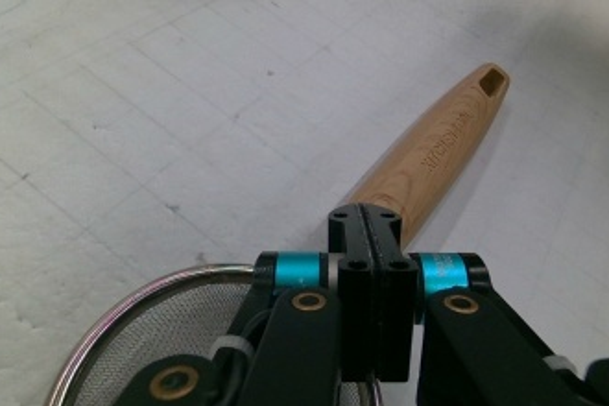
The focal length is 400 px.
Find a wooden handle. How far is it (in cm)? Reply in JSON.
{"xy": [405, 187], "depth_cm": 11.4}
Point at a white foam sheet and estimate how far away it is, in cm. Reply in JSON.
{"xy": [161, 130], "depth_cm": 13.0}
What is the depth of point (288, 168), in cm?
13.6
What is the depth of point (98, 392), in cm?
8.0
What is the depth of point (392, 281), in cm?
7.4
